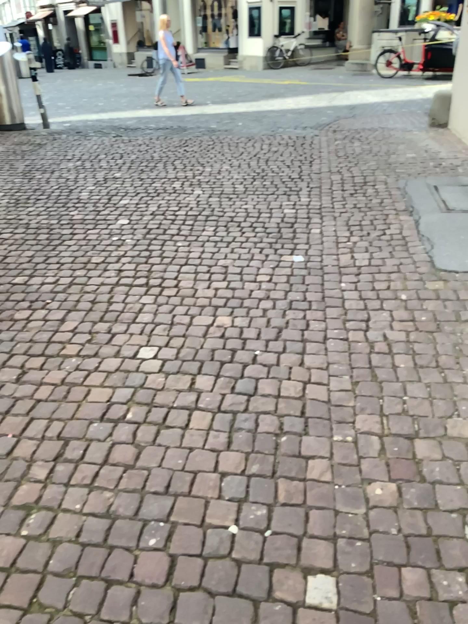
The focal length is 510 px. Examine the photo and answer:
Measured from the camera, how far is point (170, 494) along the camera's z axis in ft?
5.97

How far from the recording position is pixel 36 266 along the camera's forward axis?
3.71 meters

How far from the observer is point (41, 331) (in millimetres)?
2883

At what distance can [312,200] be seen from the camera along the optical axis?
4.62m

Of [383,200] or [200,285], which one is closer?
[200,285]

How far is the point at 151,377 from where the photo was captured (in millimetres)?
2439

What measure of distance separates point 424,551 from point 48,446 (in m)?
1.44

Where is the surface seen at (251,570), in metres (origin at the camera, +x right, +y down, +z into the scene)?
(0.05, 0.80, 1.55)

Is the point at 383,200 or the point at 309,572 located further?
the point at 383,200

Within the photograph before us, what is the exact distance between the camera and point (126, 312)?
302cm

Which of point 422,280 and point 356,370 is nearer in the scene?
point 356,370

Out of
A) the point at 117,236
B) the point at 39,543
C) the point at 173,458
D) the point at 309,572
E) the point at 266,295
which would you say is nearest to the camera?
the point at 309,572

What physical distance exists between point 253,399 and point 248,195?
9.65 feet

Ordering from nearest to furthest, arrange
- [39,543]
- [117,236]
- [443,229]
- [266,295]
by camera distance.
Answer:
[39,543] < [266,295] < [443,229] < [117,236]

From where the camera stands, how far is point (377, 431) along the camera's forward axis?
204cm

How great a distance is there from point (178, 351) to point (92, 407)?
534mm

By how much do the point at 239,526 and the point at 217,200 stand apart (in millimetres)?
3497

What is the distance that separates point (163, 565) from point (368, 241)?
279cm

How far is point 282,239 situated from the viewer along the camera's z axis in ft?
12.8

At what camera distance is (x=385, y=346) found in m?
2.55

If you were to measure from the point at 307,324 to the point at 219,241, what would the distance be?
1.35 meters

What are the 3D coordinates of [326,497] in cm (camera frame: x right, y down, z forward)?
(32, 66, 177)

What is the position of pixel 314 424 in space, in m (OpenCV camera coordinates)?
(0.33, 0.49, 2.10)
